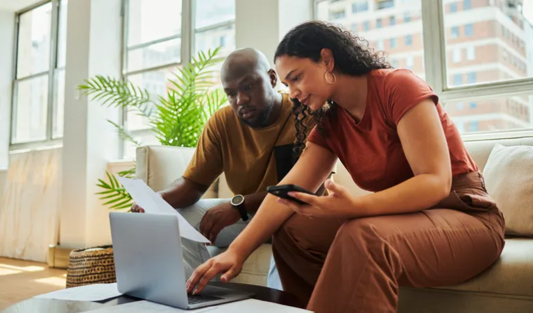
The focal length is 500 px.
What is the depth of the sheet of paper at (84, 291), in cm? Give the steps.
Endpoints: (34, 297), (123, 294)
True size: about 19.2 cm
Apparent size = sqrt((123 - 34)^2 + (297 - 294)^2) = 89 px
Depth = focal length * true size / apparent size = 500 * 19.2 / 89 = 107.9 cm
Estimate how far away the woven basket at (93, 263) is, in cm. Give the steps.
Endpoints: (67, 268), (114, 263)
True size: about 23.7 cm
Apparent size = sqrt((114 - 67)^2 + (268 - 263)^2) = 47 px
Depth = focal length * true size / apparent size = 500 * 23.7 / 47 = 252.1 cm
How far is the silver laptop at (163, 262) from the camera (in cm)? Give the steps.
Endpoints: (117, 288), (250, 293)
True size: about 25.8 cm
Apparent size = sqrt((250 - 117)^2 + (293 - 288)^2) = 133 px
Depth = focal length * true size / apparent size = 500 * 25.8 / 133 = 97.0 cm
